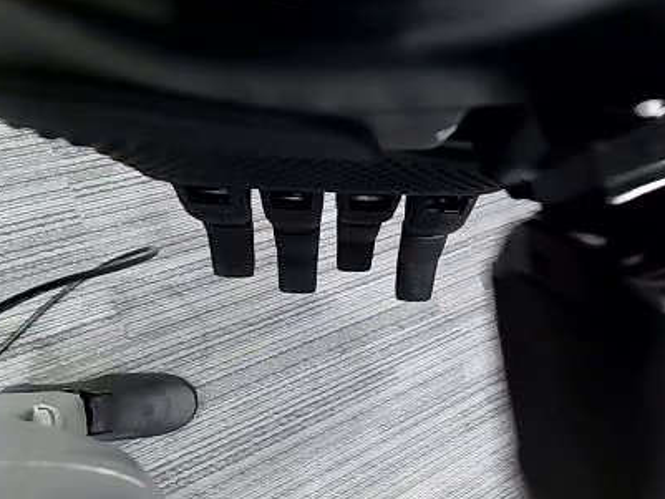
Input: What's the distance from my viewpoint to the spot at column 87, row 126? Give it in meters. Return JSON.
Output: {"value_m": 0.070}
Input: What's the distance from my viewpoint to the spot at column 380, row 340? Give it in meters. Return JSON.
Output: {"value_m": 0.668}
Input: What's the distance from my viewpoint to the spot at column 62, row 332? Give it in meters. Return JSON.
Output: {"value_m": 0.570}
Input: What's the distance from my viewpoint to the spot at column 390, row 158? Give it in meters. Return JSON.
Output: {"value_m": 0.083}
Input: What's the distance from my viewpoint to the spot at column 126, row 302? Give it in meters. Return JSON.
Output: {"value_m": 0.592}
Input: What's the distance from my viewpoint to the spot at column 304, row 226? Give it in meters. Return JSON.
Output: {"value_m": 0.149}
